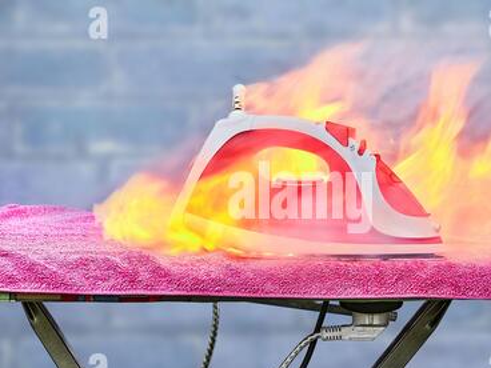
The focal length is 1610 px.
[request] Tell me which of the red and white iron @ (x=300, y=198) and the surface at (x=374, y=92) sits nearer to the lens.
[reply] That would be the red and white iron @ (x=300, y=198).
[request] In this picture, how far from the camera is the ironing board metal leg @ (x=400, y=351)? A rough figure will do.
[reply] Approximately 170 cm.
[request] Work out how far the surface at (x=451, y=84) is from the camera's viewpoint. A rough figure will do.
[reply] About 186 cm from the camera.
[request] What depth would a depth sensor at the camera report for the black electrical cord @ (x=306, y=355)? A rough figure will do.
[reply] Maybe 182 cm.
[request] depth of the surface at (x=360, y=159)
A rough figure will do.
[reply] I'd say 166 cm.
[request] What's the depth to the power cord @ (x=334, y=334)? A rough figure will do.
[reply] Its depth is about 169 cm.
